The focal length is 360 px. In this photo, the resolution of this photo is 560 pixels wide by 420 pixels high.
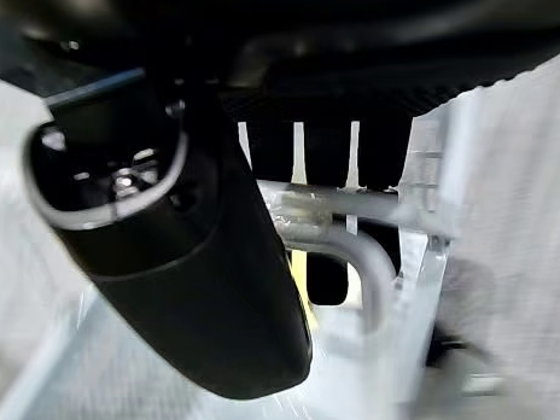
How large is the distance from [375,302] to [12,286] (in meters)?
1.122

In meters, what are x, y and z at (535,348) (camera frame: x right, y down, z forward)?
(0.371, 0.201, 0.499)

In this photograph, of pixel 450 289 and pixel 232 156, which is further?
pixel 450 289

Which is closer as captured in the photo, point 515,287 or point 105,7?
point 105,7

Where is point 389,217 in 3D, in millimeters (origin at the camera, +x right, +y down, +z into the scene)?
(35, 2, 113)

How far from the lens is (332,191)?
0.110 meters

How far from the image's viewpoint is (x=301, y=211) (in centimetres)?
10.9

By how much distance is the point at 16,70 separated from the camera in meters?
0.056

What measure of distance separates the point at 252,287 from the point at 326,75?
40mm

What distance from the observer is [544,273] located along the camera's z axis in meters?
0.517

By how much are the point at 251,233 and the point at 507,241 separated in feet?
1.965

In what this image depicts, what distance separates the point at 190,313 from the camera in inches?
2.65

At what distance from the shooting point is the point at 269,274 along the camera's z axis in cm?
7.1

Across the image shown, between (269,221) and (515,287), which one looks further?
(515,287)

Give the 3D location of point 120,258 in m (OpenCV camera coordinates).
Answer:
(-0.026, 0.008, 0.060)

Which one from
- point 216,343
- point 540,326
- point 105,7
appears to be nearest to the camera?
point 105,7

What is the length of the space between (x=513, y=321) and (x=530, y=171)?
23.4cm

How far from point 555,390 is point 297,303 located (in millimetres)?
599

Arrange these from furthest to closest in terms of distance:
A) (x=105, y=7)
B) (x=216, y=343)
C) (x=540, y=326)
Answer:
1. (x=540, y=326)
2. (x=216, y=343)
3. (x=105, y=7)

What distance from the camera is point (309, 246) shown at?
4.22 inches

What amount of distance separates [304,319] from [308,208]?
36 mm

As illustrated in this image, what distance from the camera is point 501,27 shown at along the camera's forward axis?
5.8 centimetres

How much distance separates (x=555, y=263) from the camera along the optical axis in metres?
0.515
